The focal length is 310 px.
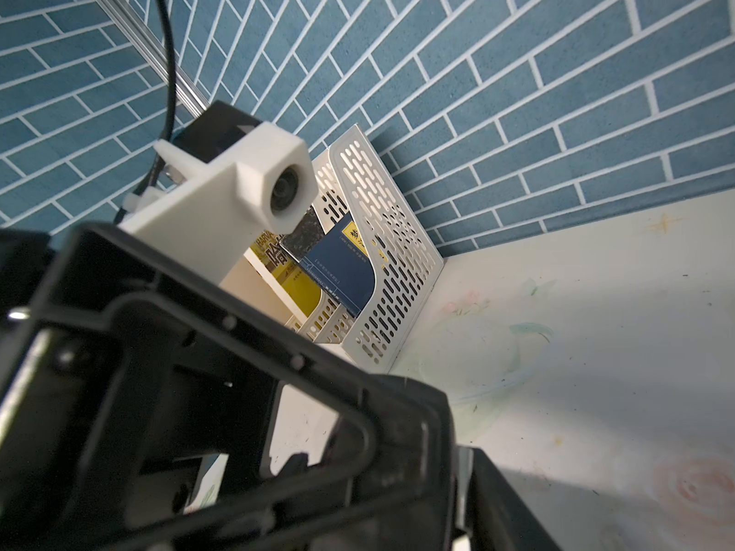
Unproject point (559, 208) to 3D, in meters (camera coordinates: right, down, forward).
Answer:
(0.288, -0.092, 0.455)

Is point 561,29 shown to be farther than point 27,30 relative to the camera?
No

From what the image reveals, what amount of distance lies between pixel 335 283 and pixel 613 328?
1.138 feet

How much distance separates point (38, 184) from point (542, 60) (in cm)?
81.6

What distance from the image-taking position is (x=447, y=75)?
420 millimetres

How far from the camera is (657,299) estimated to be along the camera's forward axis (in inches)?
11.26

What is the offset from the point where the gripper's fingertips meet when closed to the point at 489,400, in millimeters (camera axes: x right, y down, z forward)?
(126, 70, 227)

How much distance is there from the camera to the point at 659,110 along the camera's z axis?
1.085ft

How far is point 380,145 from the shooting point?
1.798 feet

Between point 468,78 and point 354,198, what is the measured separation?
0.21m

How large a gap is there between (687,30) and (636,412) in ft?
1.09

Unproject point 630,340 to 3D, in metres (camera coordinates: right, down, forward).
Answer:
(0.243, 0.056, 0.274)

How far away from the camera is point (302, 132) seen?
624mm

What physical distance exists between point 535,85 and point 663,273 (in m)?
0.24

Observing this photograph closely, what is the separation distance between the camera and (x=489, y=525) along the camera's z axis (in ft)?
0.20

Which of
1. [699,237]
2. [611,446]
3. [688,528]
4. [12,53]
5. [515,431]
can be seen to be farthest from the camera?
[12,53]

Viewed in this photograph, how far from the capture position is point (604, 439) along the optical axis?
0.23 metres

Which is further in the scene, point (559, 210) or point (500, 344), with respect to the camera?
point (559, 210)

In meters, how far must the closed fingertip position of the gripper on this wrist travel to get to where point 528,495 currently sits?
0.22

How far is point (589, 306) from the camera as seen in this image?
1.073 ft

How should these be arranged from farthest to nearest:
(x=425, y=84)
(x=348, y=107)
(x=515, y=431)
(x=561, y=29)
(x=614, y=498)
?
(x=348, y=107) → (x=425, y=84) → (x=561, y=29) → (x=515, y=431) → (x=614, y=498)

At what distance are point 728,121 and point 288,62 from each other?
58.4cm

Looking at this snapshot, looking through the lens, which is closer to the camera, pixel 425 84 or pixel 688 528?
pixel 688 528

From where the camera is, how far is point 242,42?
0.56 m

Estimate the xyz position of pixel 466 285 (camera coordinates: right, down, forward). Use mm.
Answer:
(161, 16, 495)

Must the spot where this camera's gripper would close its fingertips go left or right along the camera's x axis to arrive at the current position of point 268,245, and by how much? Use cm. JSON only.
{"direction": "left", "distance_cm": 16.8}

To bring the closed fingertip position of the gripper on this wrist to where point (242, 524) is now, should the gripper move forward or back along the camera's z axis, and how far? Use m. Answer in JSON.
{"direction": "back", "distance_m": 0.034}
